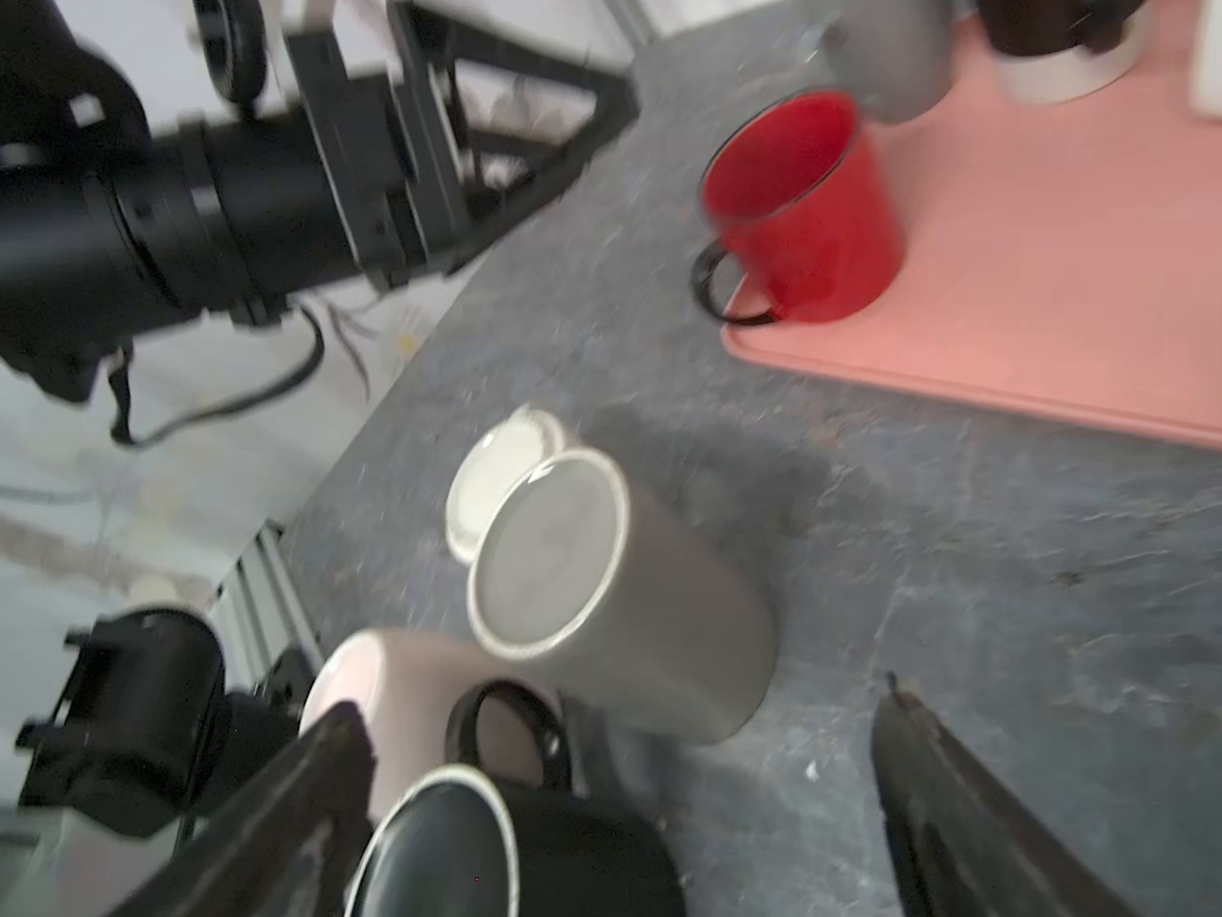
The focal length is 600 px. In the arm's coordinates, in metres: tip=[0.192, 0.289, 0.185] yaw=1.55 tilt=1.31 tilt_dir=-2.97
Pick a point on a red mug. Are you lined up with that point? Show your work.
Red mug: at (799, 139)
Spot straight below the gripper: (927, 886)
Error right in the image ≈ 0.061 m, after correcting for the viewing angle (in raw pixels, the point is left of the landing spot)
Error up in the image ≈ 0.300 m
Image right, in the arm's axes = (cos(yaw), sin(yaw)) = (cos(1.55), sin(1.55)) = (0.021, 1.000)
Image up, in the arm's axes = (-sin(yaw), cos(yaw)) = (-1.000, 0.021)
Move = error right × image right + error up × image up = 0.061 × (0.021, 1.000) + 0.300 × (-1.000, 0.021) = (-0.299, 0.067) m
New position = tip + move = (0.192, 0.289) + (-0.299, 0.067) = (-0.107, 0.356) m
Distance to move = √((-0.299)² + 0.067²) = 0.306 m
Lined up (within 0.02 m)? 0.306 ≥ 0.02, so no
